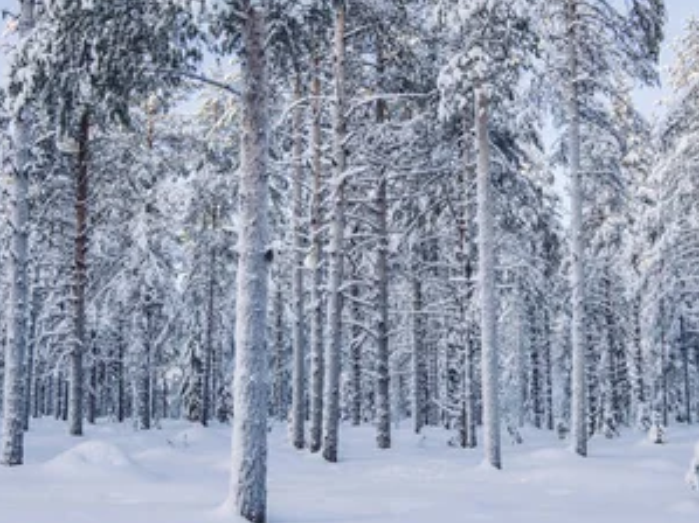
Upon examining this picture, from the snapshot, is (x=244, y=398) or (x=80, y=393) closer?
(x=244, y=398)

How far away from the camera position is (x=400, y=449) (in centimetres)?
1891

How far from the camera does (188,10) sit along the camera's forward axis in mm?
7425

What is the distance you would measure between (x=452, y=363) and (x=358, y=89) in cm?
1429

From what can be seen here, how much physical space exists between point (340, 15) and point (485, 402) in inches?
340

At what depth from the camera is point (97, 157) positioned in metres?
20.2

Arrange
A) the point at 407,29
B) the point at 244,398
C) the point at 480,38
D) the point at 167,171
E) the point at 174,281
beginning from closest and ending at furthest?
the point at 244,398
the point at 480,38
the point at 407,29
the point at 167,171
the point at 174,281

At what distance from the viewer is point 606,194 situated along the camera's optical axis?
2594 centimetres

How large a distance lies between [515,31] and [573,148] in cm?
385

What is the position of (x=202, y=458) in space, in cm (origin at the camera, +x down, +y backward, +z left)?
(393, -1496, 296)

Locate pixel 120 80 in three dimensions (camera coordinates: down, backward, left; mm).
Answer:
(-2069, -8266, 2619)

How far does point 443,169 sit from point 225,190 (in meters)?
9.65

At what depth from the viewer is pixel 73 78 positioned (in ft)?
28.0

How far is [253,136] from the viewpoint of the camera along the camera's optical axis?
808 cm

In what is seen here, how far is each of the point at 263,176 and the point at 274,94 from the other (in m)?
10.0

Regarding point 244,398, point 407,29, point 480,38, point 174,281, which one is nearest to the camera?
point 244,398

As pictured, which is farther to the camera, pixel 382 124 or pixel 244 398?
pixel 382 124

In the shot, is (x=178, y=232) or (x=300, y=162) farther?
(x=178, y=232)

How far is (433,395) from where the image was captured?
152ft

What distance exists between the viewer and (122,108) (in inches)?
336

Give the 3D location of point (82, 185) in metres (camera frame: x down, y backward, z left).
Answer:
(-1.94, -18.51, 6.78)

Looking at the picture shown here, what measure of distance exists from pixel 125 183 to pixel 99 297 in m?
5.86

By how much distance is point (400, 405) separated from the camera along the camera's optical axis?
55.8 m
